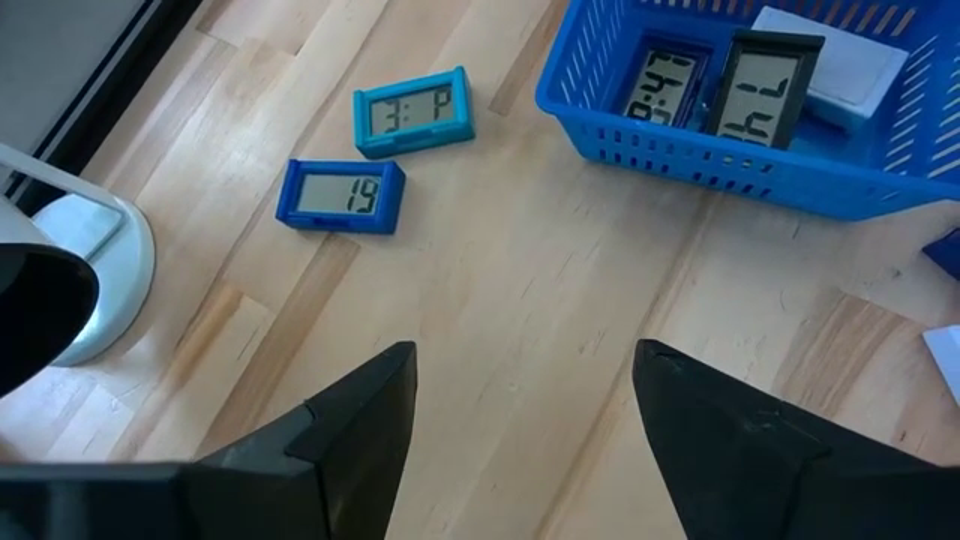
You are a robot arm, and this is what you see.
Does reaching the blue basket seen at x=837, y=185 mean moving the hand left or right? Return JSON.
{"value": "right"}
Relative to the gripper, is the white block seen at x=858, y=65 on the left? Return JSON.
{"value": false}
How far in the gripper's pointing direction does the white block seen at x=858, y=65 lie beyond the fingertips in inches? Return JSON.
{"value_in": 5.1}
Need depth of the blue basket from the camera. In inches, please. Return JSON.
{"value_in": 6.7}
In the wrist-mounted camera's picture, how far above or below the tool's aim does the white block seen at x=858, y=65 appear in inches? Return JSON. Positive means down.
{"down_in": -2.7}
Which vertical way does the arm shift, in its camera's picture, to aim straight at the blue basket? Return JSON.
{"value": "up"}
